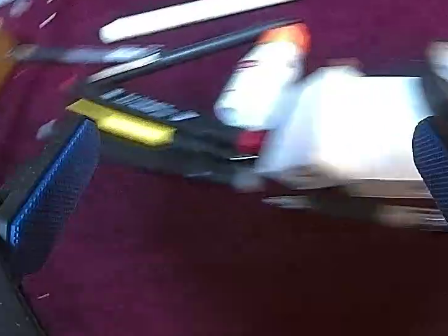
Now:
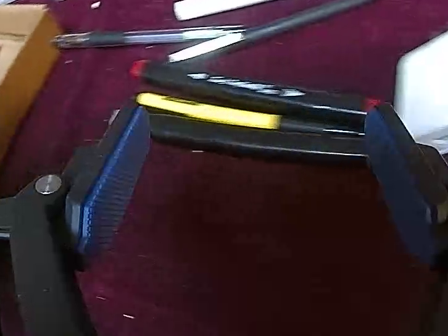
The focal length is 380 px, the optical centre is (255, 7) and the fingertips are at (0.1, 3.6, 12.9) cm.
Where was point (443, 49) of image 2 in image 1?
[321, 88]
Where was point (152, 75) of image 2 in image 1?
[79, 92]
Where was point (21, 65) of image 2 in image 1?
out of view
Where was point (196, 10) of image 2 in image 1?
[121, 32]
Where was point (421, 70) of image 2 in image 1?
[300, 105]
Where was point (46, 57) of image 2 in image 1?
[0, 70]
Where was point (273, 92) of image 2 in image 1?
[167, 115]
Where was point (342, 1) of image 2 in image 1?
[257, 26]
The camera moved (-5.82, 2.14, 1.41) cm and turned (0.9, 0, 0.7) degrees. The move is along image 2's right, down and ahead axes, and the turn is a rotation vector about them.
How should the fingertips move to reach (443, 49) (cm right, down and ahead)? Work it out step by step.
Match in image 1: (321, 88)
Lens distortion: too large to triangulate
Estimated depth ~ 16.4 cm
Right of the camera ~ 8.9 cm
Down from the camera ~ 2.0 cm
From the fingertips = (right, down, depth) - fingertips = (8.9, 2.0, 16.4) - (0.1, 3.6, 12.9) = (8.8, -1.6, 3.5) cm
Between the fingers? no
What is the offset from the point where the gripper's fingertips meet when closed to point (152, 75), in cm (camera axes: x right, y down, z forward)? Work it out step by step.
Match in image 1: (79, 92)
Lens distortion: too large to triangulate
Estimated depth ~ 21.9 cm
Right of the camera ~ -6.2 cm
Down from the camera ~ 4.0 cm
From the fingertips = (right, down, depth) - fingertips = (-6.2, 4.0, 21.9) - (0.1, 3.6, 12.9) = (-6.3, 0.4, 9.0) cm
Between the fingers? no
